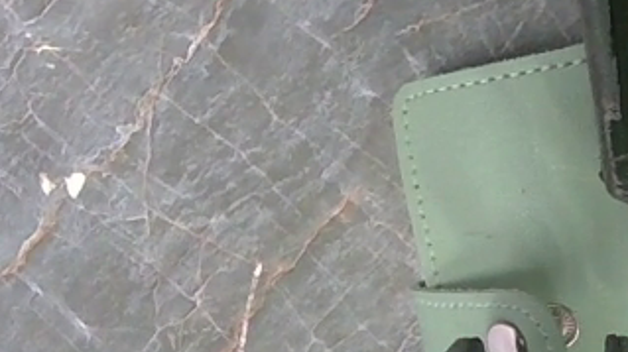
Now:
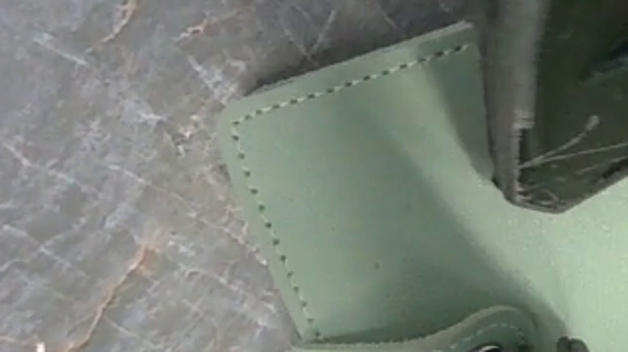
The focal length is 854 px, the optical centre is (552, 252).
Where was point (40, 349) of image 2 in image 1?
[258, 268]
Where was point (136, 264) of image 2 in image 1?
[338, 211]
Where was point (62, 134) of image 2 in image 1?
[303, 99]
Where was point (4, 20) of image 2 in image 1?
[280, 8]
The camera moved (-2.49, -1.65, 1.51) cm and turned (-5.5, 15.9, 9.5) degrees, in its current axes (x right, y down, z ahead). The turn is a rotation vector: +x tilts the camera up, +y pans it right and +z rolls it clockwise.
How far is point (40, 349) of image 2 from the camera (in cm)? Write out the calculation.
In image 1: (258, 268)
Lens distortion: small
Corrected for the turn = (258, 268) rotated by (5.5, -15.9, -9.5) degrees = (-42, 259)
Shift in y = 259 − 349 = -90 px
Pixels from centre = 259 − 252 = 7 px
Depth = (focal length × move down − pixels from centre × move ahead) ÷ shift = (854 × (-1.65) − 7 × 1.51) ÷ (-90) = (-1409.1 − 10.57) ÷ (-90) = -1419.67 ÷ (-90) = 15.8 cm
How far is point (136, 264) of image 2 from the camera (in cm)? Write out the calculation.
In image 1: (338, 211)
Lens distortion: small
Corrected for the turn = (338, 211) rotated by (5.5, -15.9, -9.5) degrees = (46, 180)
Shift in x = 46 − 136 = -90 px
Pixels from centre = 46 − 552 = -506 px
Depth = (focal length × move right − pixels from centre × move ahead) ÷ shift = (854 × (-2.49) − (-506) × 1.51) ÷ (-90) = (-2126.46 − (-764.06)) ÷ (-90) = -1362.4 ÷ (-90) = 15.1 cm
